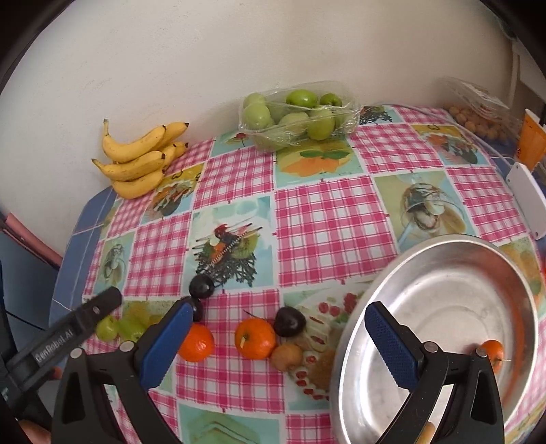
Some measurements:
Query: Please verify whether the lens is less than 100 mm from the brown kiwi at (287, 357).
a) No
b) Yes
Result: a
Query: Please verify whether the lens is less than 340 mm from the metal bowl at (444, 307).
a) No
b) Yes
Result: b
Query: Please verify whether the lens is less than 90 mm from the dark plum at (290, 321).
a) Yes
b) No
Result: b
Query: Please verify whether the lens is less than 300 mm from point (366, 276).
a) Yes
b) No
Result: a
